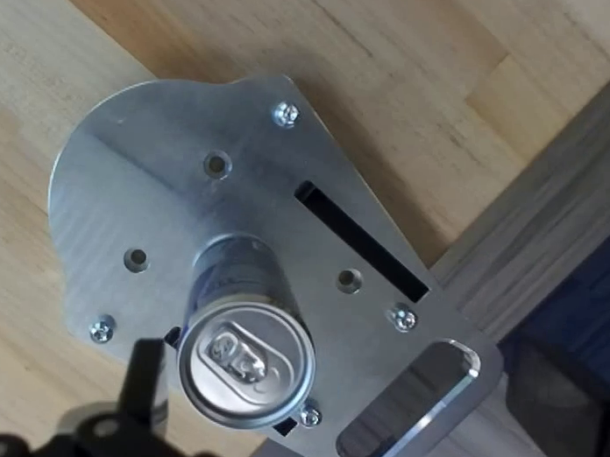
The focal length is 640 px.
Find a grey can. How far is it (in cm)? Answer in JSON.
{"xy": [249, 365], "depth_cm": 24.1}
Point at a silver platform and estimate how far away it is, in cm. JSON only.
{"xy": [124, 185], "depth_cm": 34.8}
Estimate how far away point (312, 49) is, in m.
0.343
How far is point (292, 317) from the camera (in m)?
0.236
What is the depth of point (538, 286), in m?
1.085
